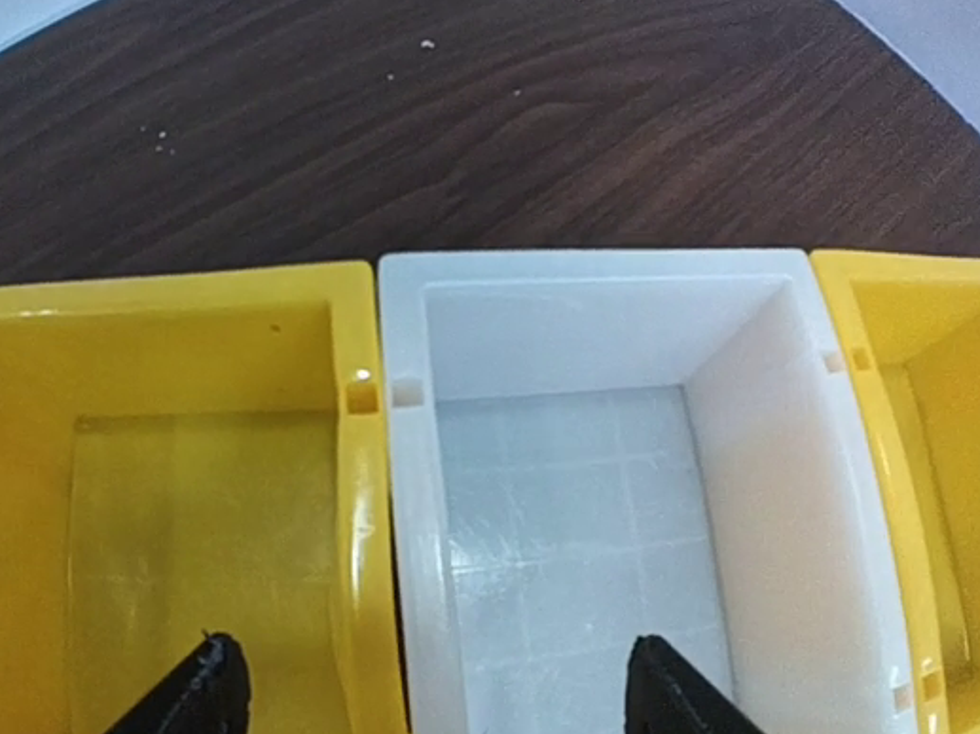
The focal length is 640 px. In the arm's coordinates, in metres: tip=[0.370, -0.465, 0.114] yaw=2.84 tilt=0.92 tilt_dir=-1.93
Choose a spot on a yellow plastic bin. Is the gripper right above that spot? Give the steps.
Yellow plastic bin: pixel (145, 465)
Spot straight below the gripper: (428, 669)
Error right in the picture: about -0.091 m
Error up in the picture: about 0.059 m
Picture right, in the arm's axes = (cos(yaw), sin(yaw)) = (cos(2.84), sin(2.84)) = (-0.955, 0.297)
Picture up, in the arm's axes = (-sin(yaw), cos(yaw)) = (-0.297, -0.955)
Move = error right * picture right + error up * picture up = -0.091 * (-0.955, 0.297) + 0.059 * (-0.297, -0.955) = (0.069, -0.083) m
Goal = tip + move = (0.370, -0.465) + (0.069, -0.083) = (0.439, -0.548) m
Distance to move = sqrt(0.069^2 + (-0.083)^2) = 0.108 m
Lined up (within 0.02 m)? 0.108 >= 0.02, so no
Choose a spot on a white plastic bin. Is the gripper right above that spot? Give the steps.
White plastic bin: pixel (630, 450)
Spot straight below the gripper: (428, 669)
Error right in the picture: about 0.075 m
Error up in the picture: about 0.071 m
Picture right, in the arm's axes = (cos(yaw), sin(yaw)) = (cos(2.84), sin(2.84)) = (-0.955, 0.297)
Picture up, in the arm's axes = (-sin(yaw), cos(yaw)) = (-0.297, -0.955)
Move = error right * picture right + error up * picture up = 0.075 * (-0.955, 0.297) + 0.071 * (-0.297, -0.955) = (-0.093, -0.046) m
Goal = tip + move = (0.370, -0.465) + (-0.093, -0.046) = (0.277, -0.511) m
Distance to move = sqrt((-0.093)^2 + (-0.046)^2) = 0.104 m
Lined up (within 0.02 m)? 0.104 >= 0.02, so no
